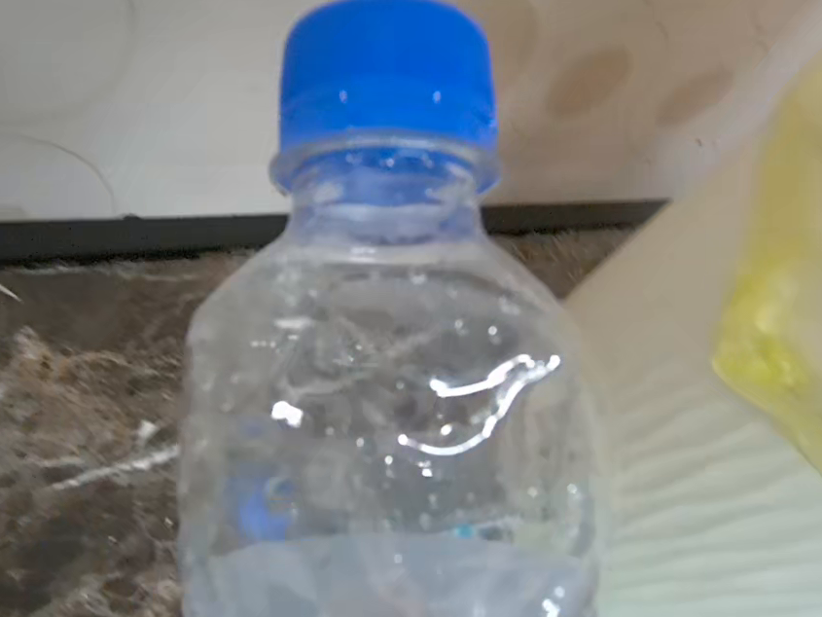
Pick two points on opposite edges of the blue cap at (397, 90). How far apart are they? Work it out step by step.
Actual size ~ 2.8 cm
Edge pixels: (280, 88), (493, 92)
Size in the image = sqrt((493 - 280)**2 + (92 - 88)**2) = 213 px
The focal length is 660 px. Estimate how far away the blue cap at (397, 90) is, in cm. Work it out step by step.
Depth = focal length * actual size / size in the image = 660 * 2.8 / 213 = 8.7 cm
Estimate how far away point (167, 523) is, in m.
0.30
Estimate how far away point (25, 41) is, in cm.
26.8
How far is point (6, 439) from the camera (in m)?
0.29
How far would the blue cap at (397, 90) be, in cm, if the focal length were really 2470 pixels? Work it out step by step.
Depth = focal length * actual size / size in the image = 2470 * 2.8 / 213 = 32.5 cm
